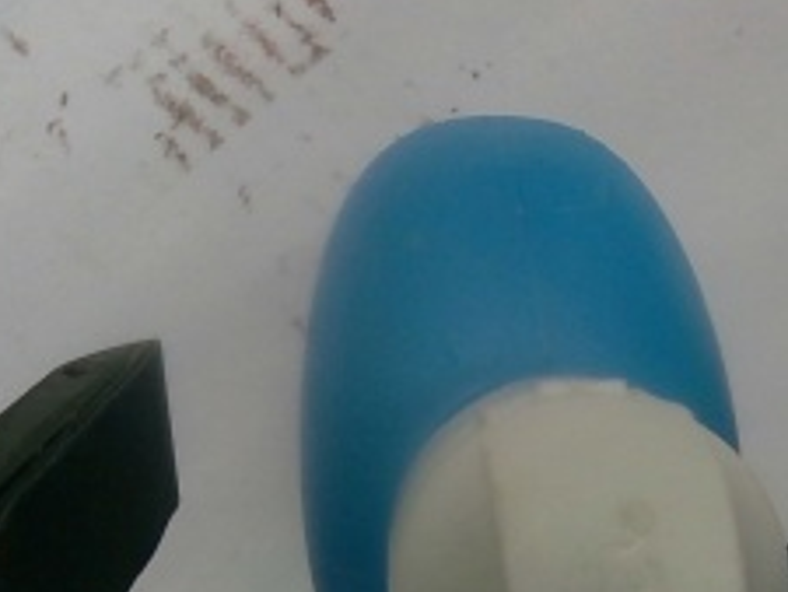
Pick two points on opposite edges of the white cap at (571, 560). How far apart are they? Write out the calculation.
True size ≈ 3.1 cm
Opposite edges: (390, 560), (786, 560)
Apparent size = 786 - 390 = 396 px
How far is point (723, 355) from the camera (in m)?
0.252
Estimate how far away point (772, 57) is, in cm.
25.0
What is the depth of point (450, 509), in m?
0.060
